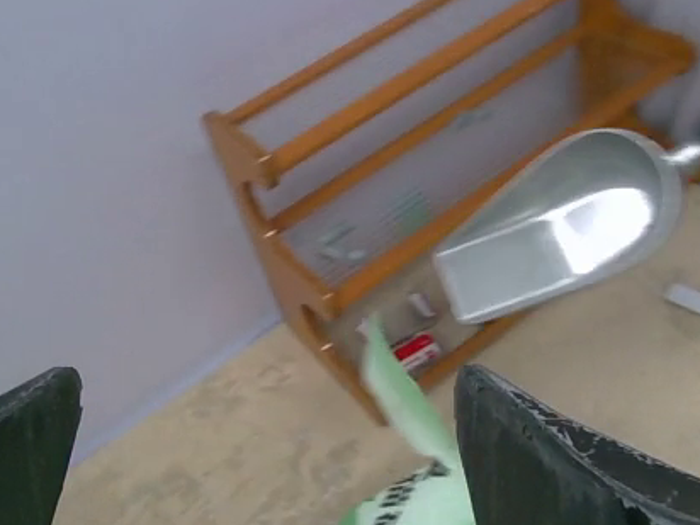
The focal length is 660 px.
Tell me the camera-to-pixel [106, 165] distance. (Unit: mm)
569 mm
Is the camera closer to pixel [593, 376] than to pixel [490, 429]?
no
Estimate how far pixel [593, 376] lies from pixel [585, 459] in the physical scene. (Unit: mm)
619 mm
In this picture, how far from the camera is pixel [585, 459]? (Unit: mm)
93 mm
